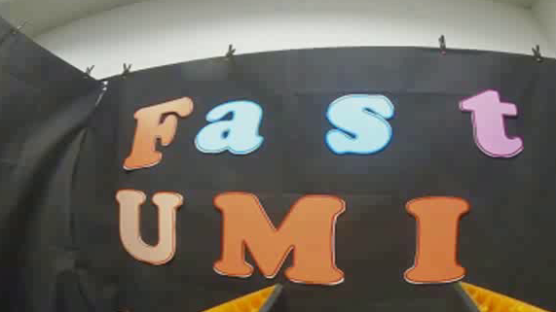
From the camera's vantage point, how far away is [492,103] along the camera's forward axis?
0.810m

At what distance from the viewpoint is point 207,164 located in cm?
98.5

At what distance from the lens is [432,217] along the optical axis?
74.4 centimetres

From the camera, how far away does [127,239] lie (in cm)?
98.6

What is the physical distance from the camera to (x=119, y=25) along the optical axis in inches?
66.26

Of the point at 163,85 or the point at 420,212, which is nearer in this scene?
the point at 420,212

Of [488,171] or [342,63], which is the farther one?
[342,63]

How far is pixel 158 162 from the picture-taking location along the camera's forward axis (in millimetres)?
1046

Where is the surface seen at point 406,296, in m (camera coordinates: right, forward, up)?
(0.310, 0.688, -0.415)

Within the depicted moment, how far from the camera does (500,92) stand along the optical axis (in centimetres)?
81.7

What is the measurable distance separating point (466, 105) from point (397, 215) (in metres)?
0.446

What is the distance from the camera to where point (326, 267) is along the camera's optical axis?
2.537 ft

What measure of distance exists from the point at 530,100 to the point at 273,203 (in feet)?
2.946

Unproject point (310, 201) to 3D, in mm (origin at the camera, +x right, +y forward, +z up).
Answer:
(84, 849, -141)

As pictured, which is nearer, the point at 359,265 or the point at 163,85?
the point at 359,265

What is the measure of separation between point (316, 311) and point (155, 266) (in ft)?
1.762

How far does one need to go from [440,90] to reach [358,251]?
60.5 cm

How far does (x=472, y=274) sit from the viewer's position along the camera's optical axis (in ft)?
2.154

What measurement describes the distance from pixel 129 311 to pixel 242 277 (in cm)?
49.7

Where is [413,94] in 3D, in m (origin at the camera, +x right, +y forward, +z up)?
(0.399, 0.888, 0.221)

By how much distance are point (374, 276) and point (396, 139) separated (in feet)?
1.437
